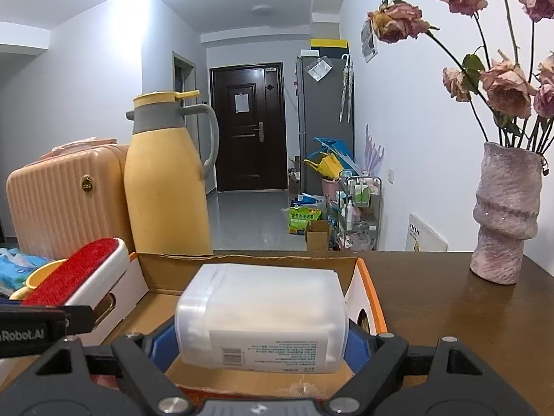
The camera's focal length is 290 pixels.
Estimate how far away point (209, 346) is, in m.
0.117
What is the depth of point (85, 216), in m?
0.443
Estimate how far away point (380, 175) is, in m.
1.875
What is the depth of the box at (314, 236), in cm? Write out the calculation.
Physical size ≈ 17.9 cm
Opposite edges: (305, 236), (329, 236)
Size in pixels = 329 - 305 = 24 px
Distance = focal length * physical size / size in pixels = 290 * 17.9 / 24 = 216.3 cm
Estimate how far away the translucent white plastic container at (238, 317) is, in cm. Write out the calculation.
Physical size ≈ 7.3 cm
Opposite edges: (176, 313), (347, 323)
Size in pixels = sqrt((347 - 176)^2 + (323 - 313)^2) = 171 px
Distance = focal length * physical size / size in pixels = 290 * 7.3 / 171 = 12.4 cm
